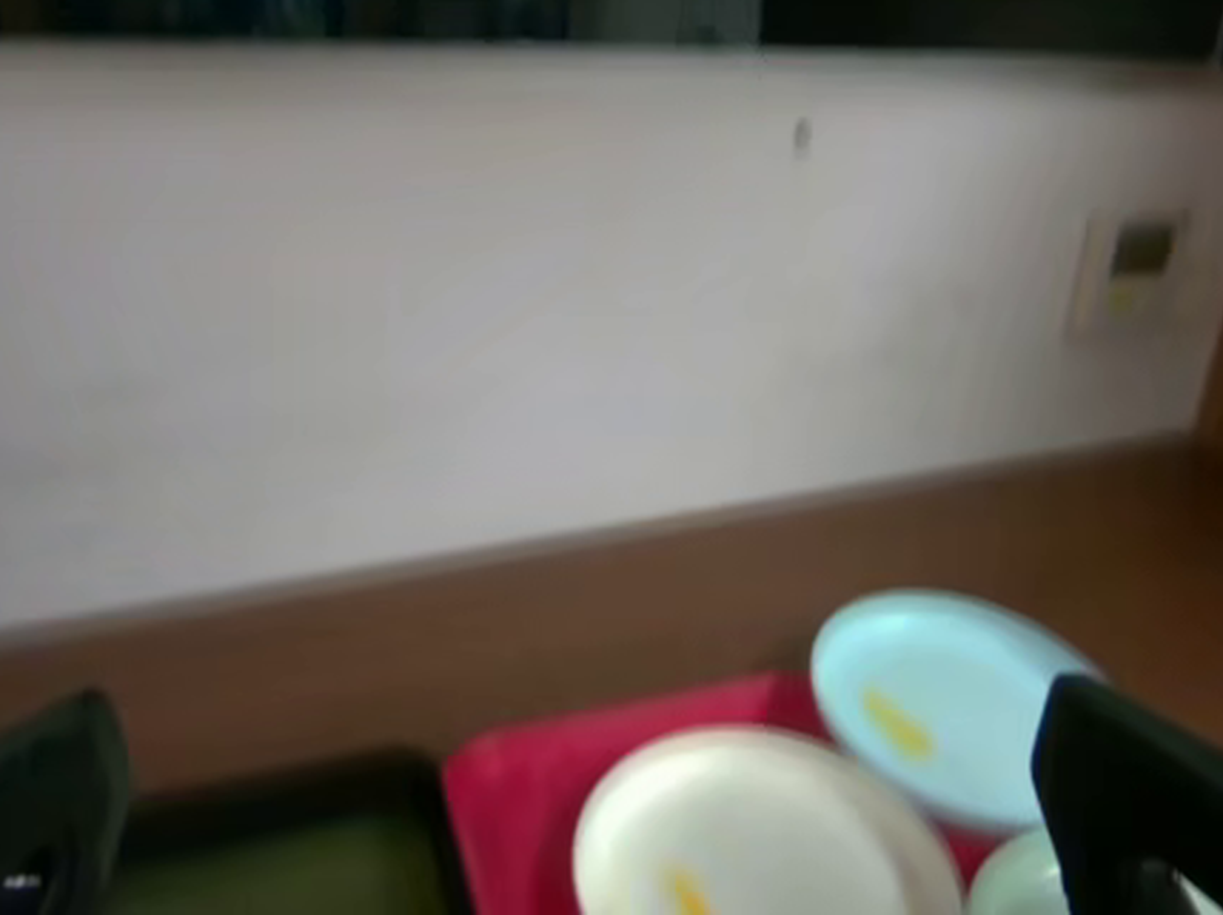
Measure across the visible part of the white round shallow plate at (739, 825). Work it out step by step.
Physical span ≈ 18.3 cm
Edge pixels: (582, 820), (922, 820)
Apparent span = 922 − 582 = 340 px
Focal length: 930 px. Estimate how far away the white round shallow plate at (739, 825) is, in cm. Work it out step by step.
Distance from the camera = focal length × physical span / apparent span = 930 × 18.3 / 340 = 50.1 cm
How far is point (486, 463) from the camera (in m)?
0.745
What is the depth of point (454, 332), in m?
0.695
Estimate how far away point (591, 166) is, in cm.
68.6
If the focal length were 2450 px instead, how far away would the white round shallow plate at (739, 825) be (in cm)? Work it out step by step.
Distance from the camera = focal length × physical span / apparent span = 2450 × 18.3 / 340 = 131.9 cm
